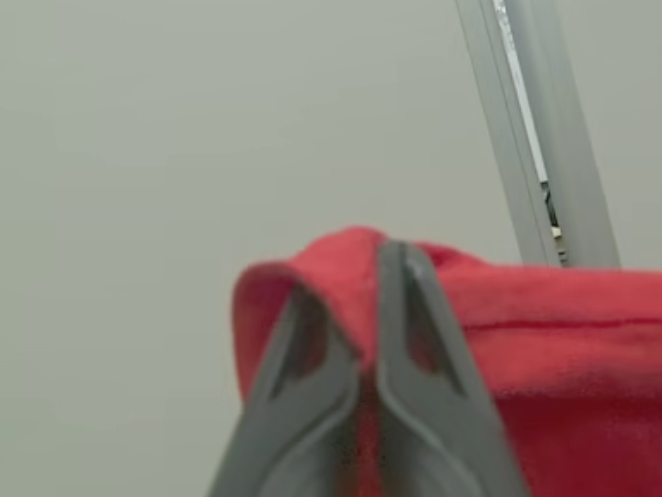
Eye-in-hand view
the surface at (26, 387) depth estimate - 56 centimetres
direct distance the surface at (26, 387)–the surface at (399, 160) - 29 centimetres
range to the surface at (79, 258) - 57 centimetres
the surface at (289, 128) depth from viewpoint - 59 centimetres
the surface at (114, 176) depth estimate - 57 centimetres
